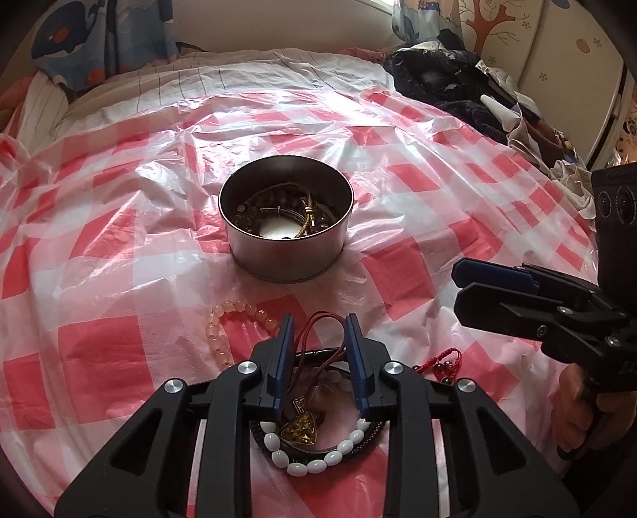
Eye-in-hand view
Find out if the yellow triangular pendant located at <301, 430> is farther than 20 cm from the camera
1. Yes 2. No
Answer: 2
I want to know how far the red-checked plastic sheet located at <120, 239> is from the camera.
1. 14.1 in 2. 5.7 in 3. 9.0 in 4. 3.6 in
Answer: 2
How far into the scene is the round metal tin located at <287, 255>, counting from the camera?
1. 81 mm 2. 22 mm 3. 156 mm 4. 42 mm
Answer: 3
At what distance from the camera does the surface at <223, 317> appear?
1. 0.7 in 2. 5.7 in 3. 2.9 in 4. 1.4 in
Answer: 2
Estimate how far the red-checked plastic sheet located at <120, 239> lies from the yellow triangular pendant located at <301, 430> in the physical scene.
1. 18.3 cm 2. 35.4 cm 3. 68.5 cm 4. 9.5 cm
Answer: 1
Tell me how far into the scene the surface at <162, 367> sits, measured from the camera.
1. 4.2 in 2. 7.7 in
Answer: 1
